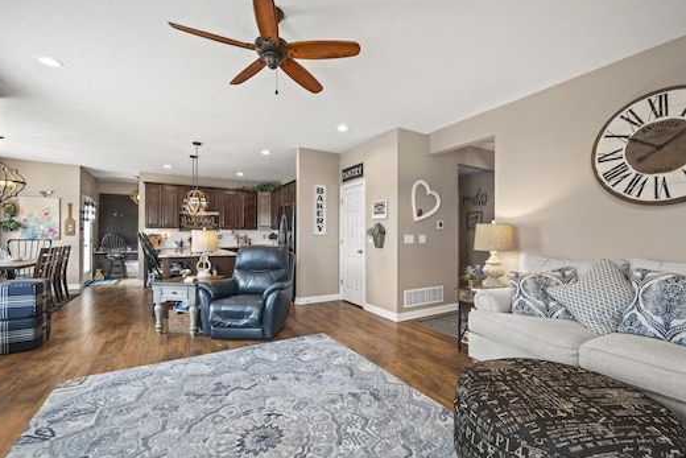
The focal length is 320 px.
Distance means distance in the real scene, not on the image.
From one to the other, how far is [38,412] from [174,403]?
824 millimetres

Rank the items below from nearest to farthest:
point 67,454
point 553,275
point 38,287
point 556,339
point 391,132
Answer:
point 67,454
point 556,339
point 553,275
point 38,287
point 391,132

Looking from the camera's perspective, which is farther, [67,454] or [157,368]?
[157,368]

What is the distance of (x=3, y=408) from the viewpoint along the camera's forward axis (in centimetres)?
222

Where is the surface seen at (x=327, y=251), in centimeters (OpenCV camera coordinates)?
(-24, 40, 566)

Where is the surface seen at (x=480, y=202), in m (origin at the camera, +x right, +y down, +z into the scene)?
(2.94, -0.55, 6.55)

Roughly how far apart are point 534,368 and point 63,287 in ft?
25.2

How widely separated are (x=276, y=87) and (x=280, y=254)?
78.8 inches

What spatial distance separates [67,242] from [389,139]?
6872 mm

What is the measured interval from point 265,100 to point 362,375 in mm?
2990

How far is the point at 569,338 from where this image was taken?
2.04 metres

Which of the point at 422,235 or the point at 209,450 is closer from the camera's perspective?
the point at 209,450

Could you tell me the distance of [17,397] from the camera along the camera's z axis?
2.36 meters

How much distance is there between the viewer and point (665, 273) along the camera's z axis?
2.02m

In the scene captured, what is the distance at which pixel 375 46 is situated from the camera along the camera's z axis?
2520 millimetres

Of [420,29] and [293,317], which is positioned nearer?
[420,29]

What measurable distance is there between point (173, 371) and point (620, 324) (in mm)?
3467

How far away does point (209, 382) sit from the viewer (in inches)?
100

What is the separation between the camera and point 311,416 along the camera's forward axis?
204cm

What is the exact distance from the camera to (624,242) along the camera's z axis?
8.34 feet

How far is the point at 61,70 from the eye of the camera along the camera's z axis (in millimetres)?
3030

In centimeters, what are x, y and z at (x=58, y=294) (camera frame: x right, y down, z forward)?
(-474, 111, 558)

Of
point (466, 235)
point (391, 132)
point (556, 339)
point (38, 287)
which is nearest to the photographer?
point (556, 339)
